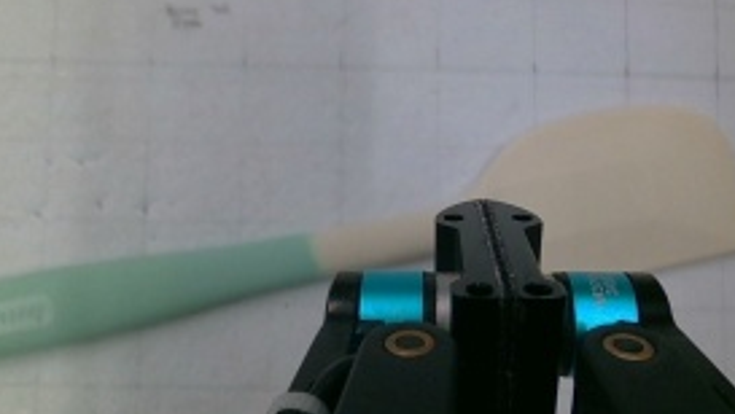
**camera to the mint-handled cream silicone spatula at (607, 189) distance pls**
0.140 m

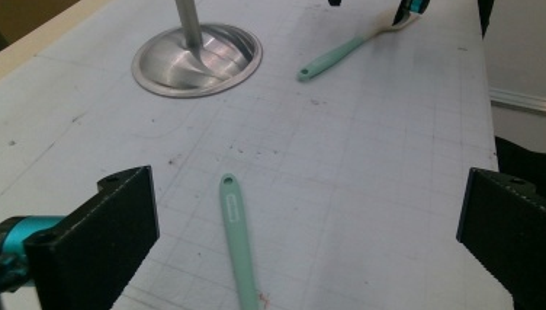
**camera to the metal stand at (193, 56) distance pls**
0.356 m

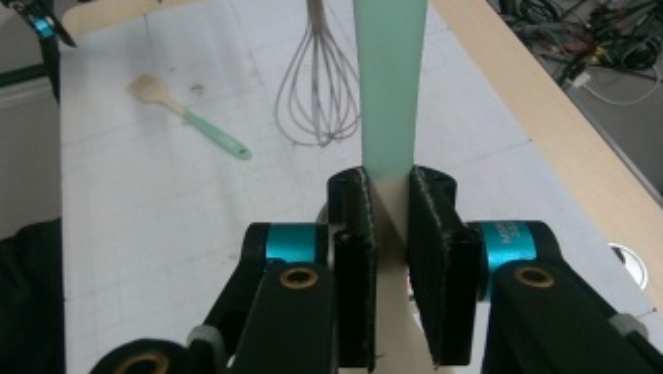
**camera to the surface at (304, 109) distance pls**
0.535 m

